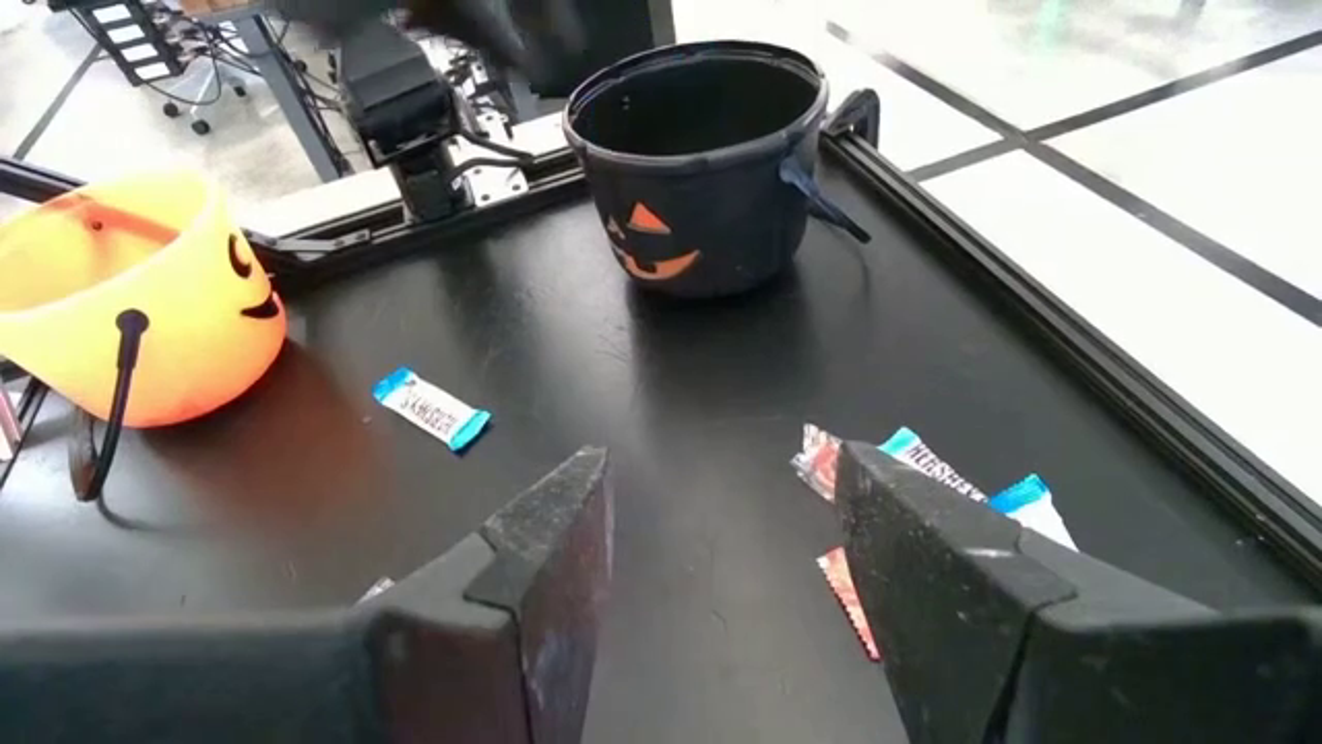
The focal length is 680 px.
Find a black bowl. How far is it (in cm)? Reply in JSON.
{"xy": [695, 168], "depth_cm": 39.5}
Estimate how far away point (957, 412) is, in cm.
40.8
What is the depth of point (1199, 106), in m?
2.015
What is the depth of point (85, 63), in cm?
368.6
